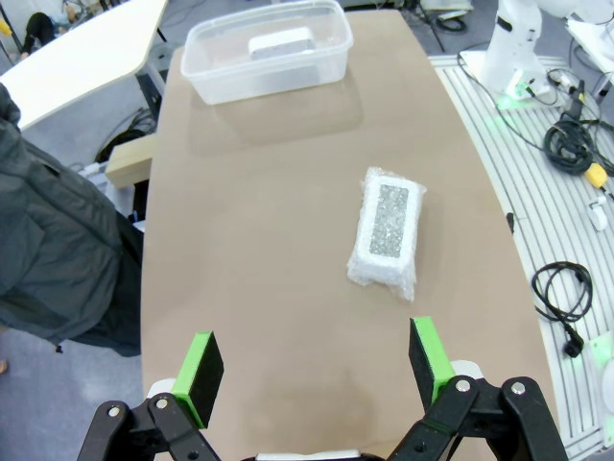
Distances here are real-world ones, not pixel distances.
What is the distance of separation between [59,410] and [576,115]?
2.38 metres

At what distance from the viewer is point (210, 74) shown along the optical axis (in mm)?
565

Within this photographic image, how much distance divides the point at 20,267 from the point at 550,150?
1.11 m

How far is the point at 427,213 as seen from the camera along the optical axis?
20.49 inches

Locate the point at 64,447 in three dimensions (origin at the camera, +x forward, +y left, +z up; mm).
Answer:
(1193, 1228, -1054)

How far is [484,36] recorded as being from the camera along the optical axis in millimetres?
2044

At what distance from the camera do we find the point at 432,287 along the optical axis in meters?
0.47

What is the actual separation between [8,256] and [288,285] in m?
0.46

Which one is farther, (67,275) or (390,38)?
(390,38)

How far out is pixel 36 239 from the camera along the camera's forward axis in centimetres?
44.4

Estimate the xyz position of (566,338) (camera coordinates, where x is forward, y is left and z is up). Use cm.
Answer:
(52.8, -49.8, -19.9)

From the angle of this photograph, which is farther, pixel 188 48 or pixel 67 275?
pixel 188 48

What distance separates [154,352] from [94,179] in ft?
5.45

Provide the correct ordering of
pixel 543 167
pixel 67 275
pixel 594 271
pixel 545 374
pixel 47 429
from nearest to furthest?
1. pixel 545 374
2. pixel 67 275
3. pixel 594 271
4. pixel 543 167
5. pixel 47 429

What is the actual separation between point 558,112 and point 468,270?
0.64 m

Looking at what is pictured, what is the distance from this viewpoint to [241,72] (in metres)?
0.58

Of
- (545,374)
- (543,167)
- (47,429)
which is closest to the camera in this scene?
(545,374)

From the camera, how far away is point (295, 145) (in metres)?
0.60

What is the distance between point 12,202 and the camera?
1.289 ft

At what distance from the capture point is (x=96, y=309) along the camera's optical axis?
0.58m

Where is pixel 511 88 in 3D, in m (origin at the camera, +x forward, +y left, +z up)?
(0.738, -0.518, 0.379)

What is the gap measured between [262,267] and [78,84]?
84.8 cm

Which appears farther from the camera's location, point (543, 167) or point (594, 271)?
point (543, 167)
